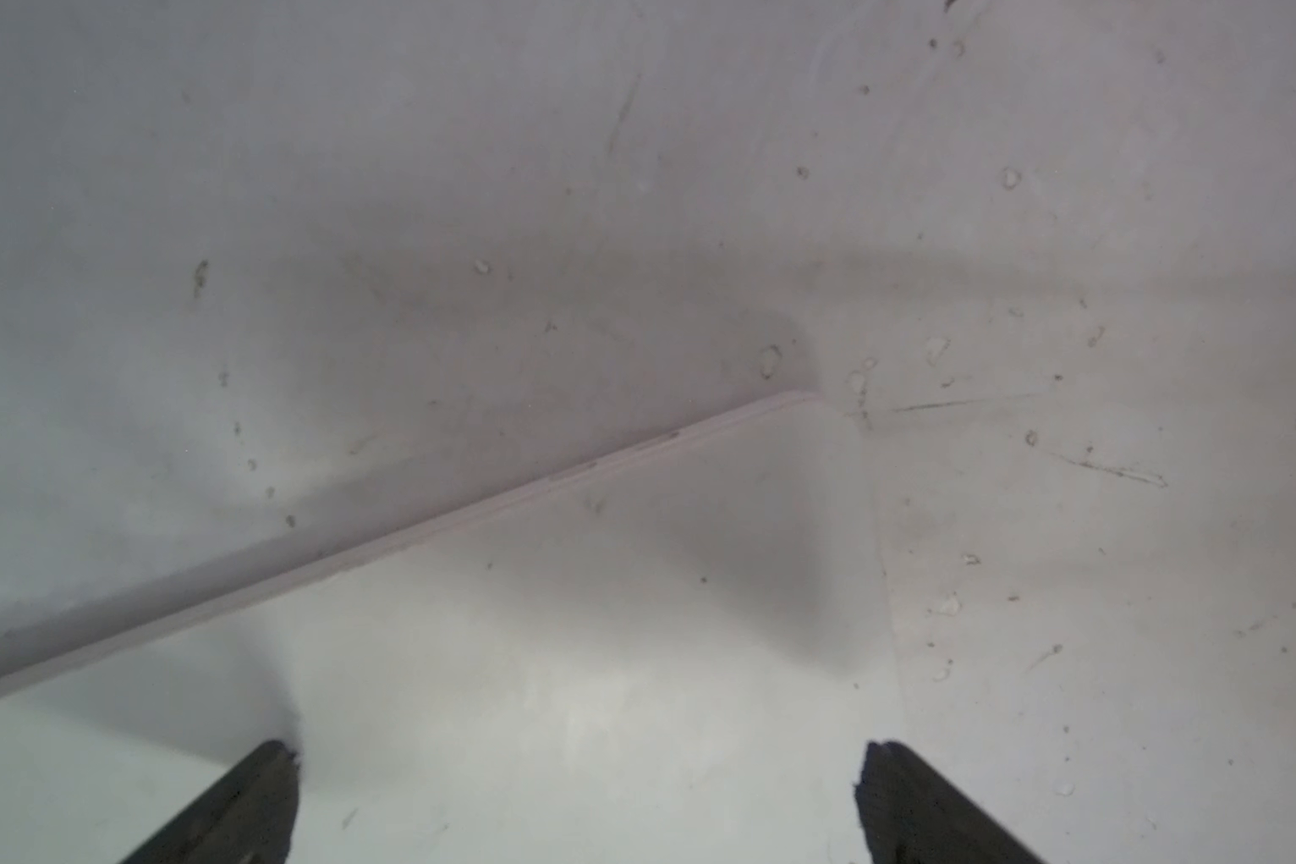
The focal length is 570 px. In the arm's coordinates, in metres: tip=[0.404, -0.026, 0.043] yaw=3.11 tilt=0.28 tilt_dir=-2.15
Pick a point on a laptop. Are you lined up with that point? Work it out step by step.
Laptop: at (581, 699)
Where the gripper would land: (574, 696)
Offset right in the image ≈ 0.002 m
Offset up in the image ≈ -0.001 m
Image right, in the arm's axes = (cos(yaw), sin(yaw)) = (cos(3.11), sin(3.11)) = (-1.000, 0.032)
Image up, in the arm's axes = (-sin(yaw), cos(yaw)) = (-0.032, -1.000)
Move = offset right × image right + offset up × image up = 0.002 × (-1.000, 0.032) + (-0.001) × (-0.032, -1.000) = (-0.002, 0.001) m
Goal = tip + move = (0.404, -0.026) + (-0.002, 0.001) = (0.402, -0.025) m
Distance to move = √((-0.002)² + 0.001²) = 0.002 m
Lined up (within 0.02 m)? 0.002 < 0.02, so yes
